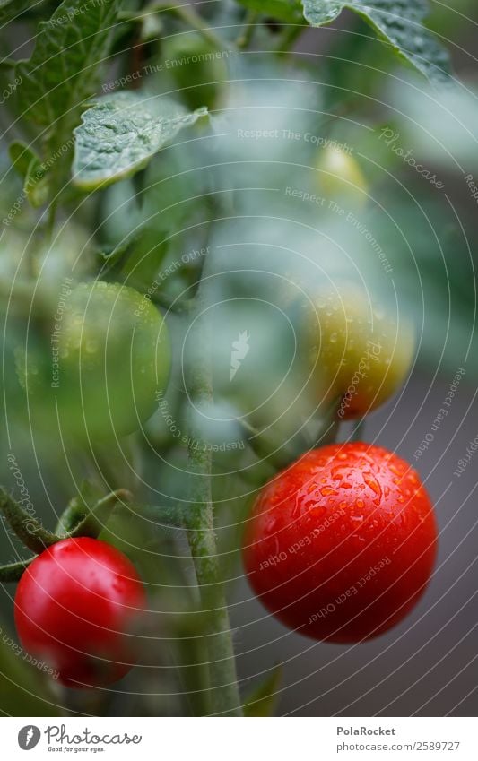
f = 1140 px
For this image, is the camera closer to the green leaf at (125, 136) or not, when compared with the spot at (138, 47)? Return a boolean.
True
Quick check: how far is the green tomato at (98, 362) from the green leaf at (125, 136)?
~4.5 cm.
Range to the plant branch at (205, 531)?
~22.7 cm.
